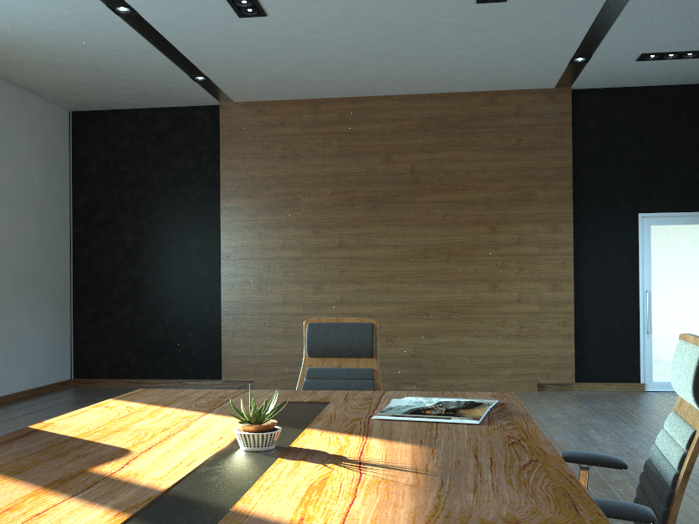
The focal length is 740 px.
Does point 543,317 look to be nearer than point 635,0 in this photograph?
No

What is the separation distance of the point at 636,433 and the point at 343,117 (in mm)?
5185

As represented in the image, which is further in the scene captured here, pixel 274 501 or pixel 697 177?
pixel 697 177

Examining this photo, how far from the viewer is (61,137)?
978cm

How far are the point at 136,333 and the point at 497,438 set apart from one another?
8.15 metres

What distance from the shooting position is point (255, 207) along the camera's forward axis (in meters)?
9.56

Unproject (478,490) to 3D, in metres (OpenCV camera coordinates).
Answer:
(0.30, 0.54, 1.73)

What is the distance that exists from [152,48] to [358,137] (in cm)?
293

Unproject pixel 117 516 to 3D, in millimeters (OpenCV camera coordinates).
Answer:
(-492, 539, 1548)

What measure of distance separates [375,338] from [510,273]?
559 centimetres

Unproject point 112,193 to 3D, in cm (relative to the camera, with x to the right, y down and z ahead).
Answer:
(-318, -92, 990)

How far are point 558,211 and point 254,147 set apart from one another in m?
3.90

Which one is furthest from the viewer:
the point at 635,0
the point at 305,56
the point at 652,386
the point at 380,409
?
the point at 652,386

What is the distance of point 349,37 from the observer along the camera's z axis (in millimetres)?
7235

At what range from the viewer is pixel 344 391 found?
3437 millimetres

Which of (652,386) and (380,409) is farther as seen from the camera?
(652,386)

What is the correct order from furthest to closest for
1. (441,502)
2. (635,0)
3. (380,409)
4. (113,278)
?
(113,278), (635,0), (380,409), (441,502)

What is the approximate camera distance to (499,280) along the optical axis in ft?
30.1

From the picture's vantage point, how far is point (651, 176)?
358 inches

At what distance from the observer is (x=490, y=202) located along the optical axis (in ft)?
30.2

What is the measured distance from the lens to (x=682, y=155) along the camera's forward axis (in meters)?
9.07

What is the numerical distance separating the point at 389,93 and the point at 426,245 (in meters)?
1.95

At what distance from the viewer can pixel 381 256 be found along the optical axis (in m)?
9.35
